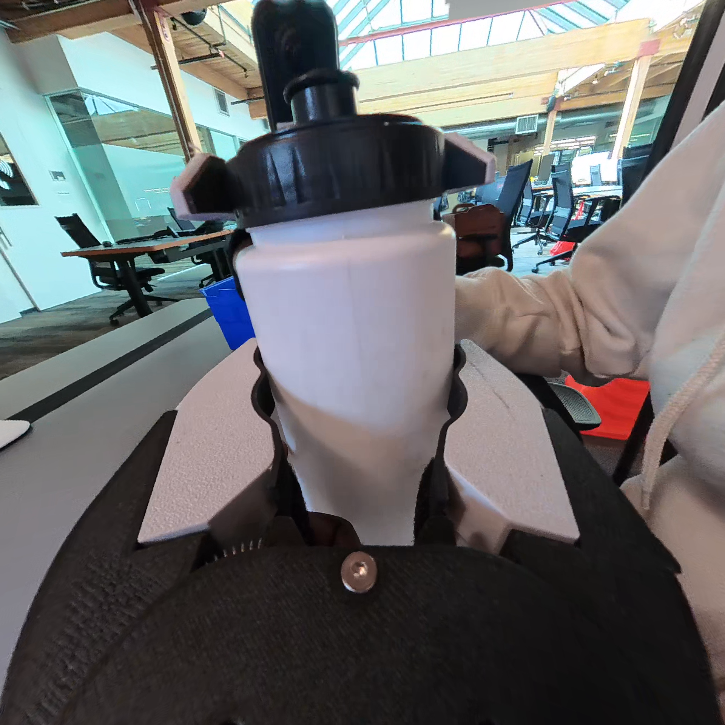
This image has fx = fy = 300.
- larger camera distance pixel (20,232) or pixel (516,229): pixel (516,229)
- extra depth of pixel (165,176) over pixel (142,306) (metres): 2.67
- shallower of pixel (573,293) and pixel (708,337): pixel (708,337)
- estimated depth of pixel (7,527) (metres): 0.23
- pixel (516,229) → pixel (708,337) length (metres): 5.72
- spatial distance pixel (7,527) to pixel (142,306) (metres): 2.55
- pixel (573,293) / pixel (20,232) distance (metres): 5.72
